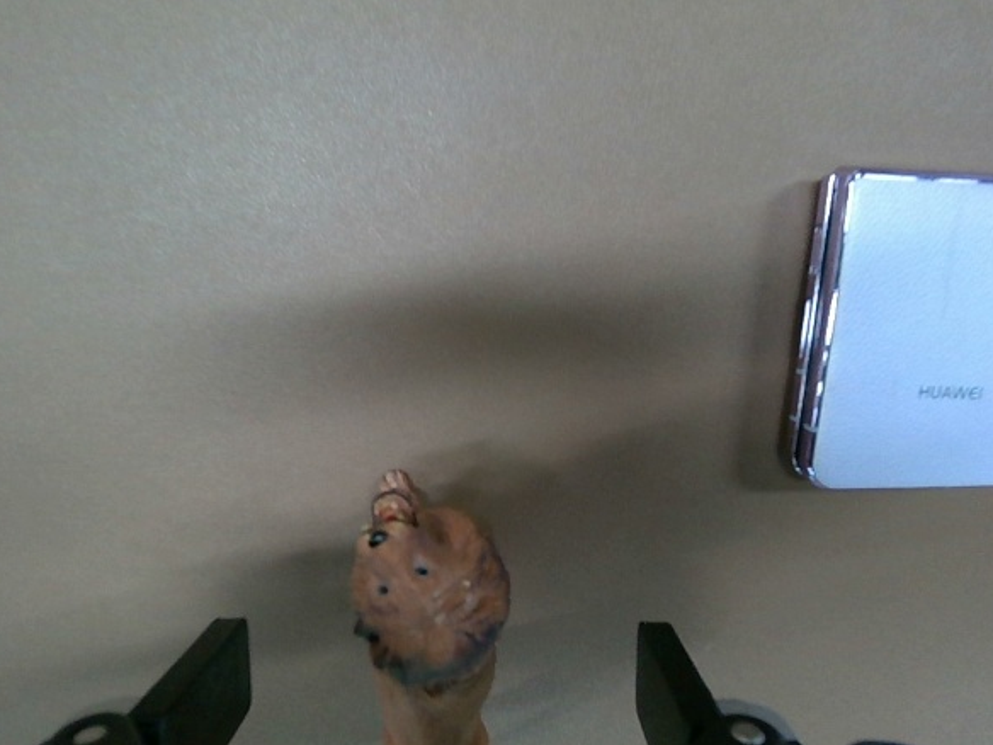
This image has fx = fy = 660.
> Scanning the image from right to left, would you reach the phone after or before the gripper?
Before
> If arms enter from the left and right edges of the photo and the nearer arm always does the grasp, should the left arm take the phone?
No
